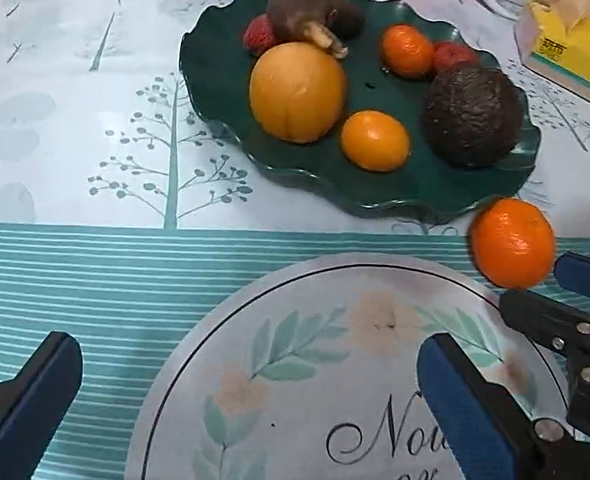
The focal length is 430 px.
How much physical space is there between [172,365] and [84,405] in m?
0.038

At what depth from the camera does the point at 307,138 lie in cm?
22.0

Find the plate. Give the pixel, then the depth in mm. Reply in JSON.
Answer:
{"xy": [209, 73], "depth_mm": 236}

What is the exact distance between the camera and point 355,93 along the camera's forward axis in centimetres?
26.5

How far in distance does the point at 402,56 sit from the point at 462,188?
10.6cm

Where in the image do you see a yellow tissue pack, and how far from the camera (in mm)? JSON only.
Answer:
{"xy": [581, 53], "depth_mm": 324}

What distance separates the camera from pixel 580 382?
0.105 metres

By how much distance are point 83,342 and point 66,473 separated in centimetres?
5.4

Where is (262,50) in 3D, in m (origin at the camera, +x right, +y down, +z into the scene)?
(-0.019, -0.123, 0.260)

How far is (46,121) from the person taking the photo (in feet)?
0.724

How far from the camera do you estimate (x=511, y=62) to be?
0.362 metres

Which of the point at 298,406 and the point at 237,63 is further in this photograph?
the point at 237,63

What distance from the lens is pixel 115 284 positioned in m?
0.172

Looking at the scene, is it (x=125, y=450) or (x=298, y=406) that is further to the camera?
(x=298, y=406)

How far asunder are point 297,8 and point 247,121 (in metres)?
0.068

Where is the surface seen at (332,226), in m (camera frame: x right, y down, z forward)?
(0.018, -0.006, 0.209)

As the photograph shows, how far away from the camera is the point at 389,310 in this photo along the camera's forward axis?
0.188 m

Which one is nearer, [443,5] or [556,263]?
[556,263]

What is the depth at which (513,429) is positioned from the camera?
0.074 meters
